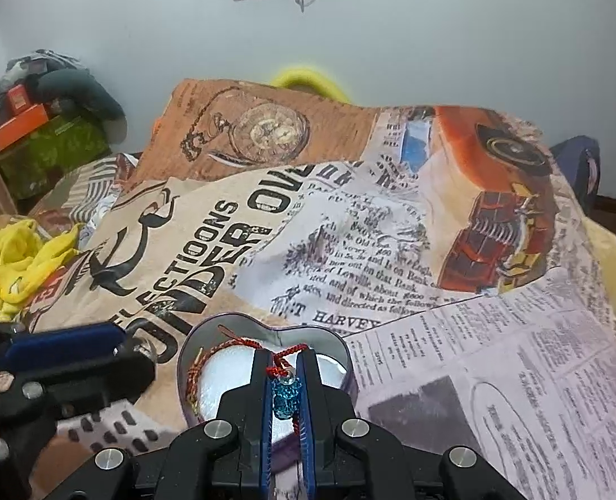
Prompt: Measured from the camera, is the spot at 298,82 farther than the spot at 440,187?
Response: Yes.

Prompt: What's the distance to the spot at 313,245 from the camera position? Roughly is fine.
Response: 281 mm.

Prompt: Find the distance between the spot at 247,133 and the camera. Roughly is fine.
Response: 540 mm.

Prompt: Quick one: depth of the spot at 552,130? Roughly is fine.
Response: 1130 mm.

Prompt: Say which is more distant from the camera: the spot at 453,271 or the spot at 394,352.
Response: The spot at 453,271.

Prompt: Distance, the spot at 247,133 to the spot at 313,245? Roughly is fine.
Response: 335 mm.

